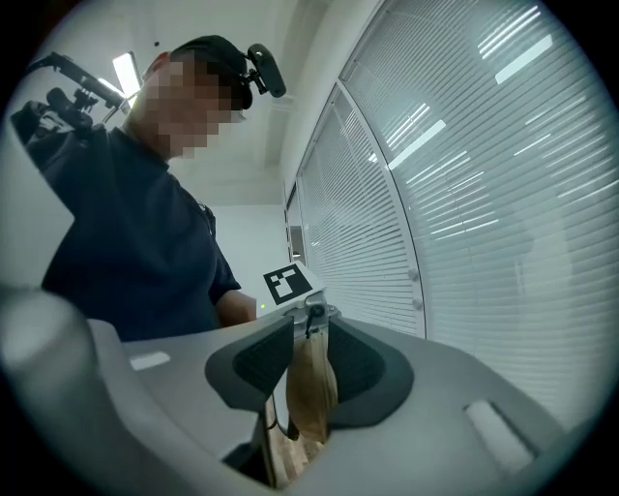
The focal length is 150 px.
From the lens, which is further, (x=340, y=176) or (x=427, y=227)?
(x=340, y=176)

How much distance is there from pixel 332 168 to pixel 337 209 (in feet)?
0.963

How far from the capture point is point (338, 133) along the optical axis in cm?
77.6

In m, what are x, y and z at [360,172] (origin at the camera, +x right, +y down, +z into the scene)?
(0.240, -0.350, 0.641)

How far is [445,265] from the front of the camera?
1.032ft

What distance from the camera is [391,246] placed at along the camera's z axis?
50.5 cm

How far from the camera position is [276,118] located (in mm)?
1661

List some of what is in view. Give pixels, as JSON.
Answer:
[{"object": "case", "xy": [311, 387]}]

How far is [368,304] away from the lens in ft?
2.055

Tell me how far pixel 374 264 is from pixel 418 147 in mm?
470

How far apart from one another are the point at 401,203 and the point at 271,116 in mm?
2222

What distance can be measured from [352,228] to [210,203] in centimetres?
234.7

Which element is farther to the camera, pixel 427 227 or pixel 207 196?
pixel 207 196

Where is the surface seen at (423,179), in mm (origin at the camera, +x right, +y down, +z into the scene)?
(346, -202, 359)

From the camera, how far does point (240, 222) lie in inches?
83.01

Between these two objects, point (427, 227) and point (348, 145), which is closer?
point (427, 227)

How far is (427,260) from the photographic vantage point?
0.367m

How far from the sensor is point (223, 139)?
70.43 inches
